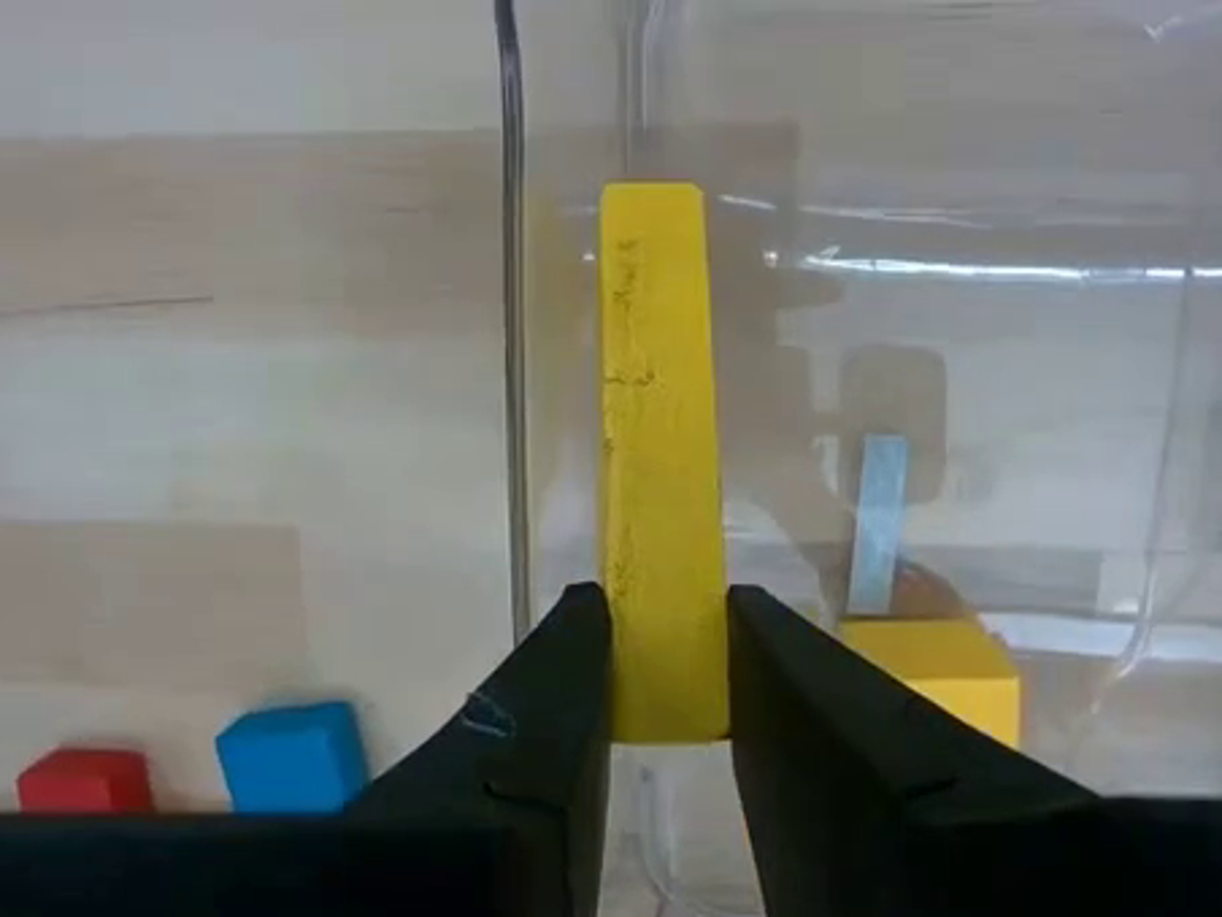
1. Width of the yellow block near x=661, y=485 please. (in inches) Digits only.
0.6
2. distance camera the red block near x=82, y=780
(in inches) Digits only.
8.3
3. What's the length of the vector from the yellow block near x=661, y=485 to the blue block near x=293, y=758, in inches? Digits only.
5.5
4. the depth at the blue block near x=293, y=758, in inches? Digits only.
8.0
